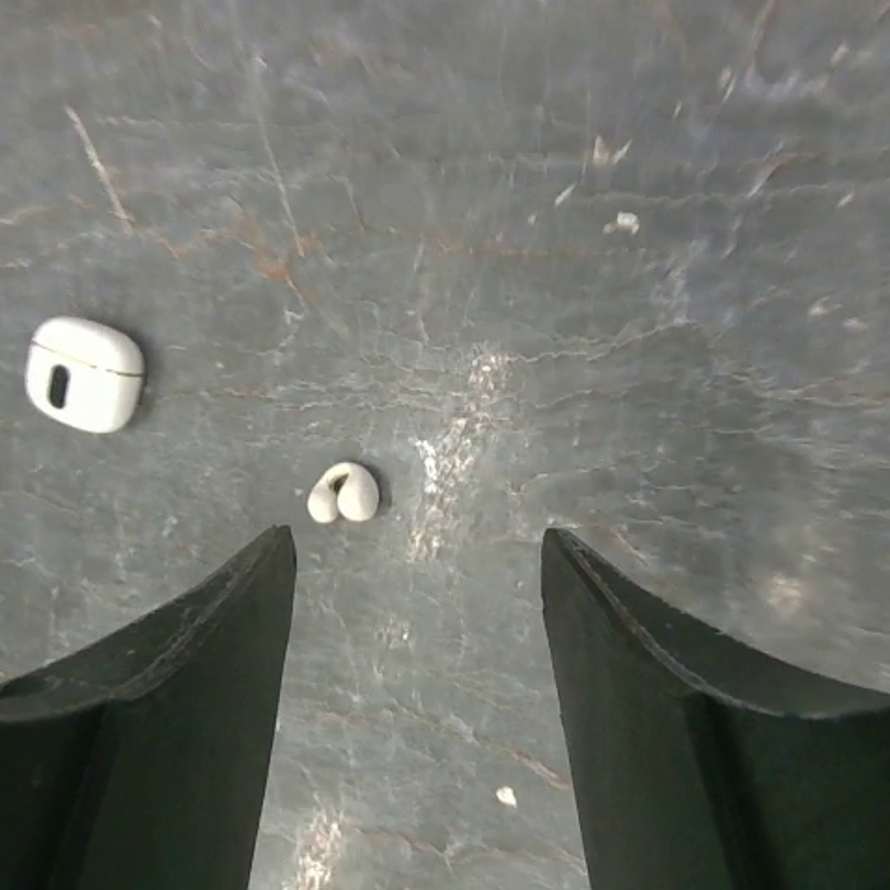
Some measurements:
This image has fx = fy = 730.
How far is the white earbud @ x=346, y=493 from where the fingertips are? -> Around 0.119 m
